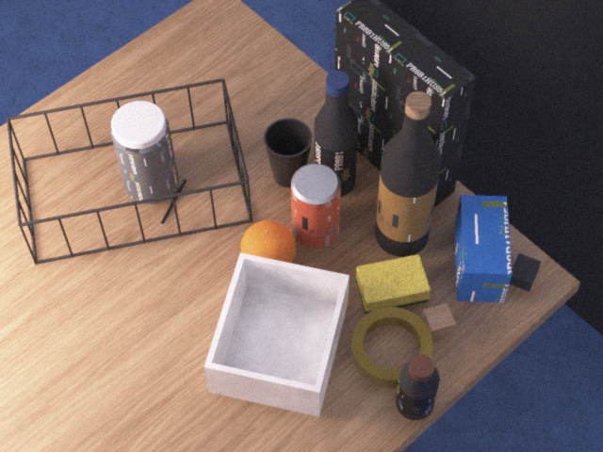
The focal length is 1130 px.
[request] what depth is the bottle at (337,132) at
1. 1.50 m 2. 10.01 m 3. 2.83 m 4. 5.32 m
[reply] 1
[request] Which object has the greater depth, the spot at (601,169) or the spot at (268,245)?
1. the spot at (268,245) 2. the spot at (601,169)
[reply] 2
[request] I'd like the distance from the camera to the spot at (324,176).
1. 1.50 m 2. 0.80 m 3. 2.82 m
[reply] 1
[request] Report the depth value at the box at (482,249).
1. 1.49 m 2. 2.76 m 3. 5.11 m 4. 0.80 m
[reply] 1
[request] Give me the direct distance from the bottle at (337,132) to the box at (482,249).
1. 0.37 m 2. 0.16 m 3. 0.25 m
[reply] 3
